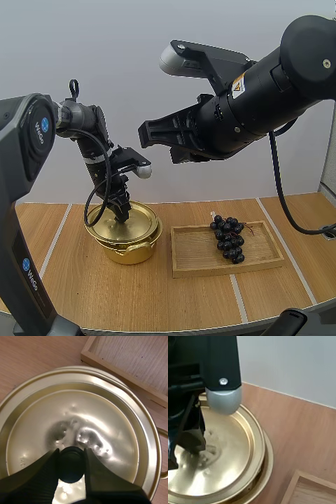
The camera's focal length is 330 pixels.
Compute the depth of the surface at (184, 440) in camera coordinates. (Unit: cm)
35.5
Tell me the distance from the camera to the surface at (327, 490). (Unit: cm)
45.5
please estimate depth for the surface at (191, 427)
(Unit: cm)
33.9
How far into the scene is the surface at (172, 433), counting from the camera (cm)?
29.7
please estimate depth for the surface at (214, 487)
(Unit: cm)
38.8
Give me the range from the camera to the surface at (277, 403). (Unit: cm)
57.0
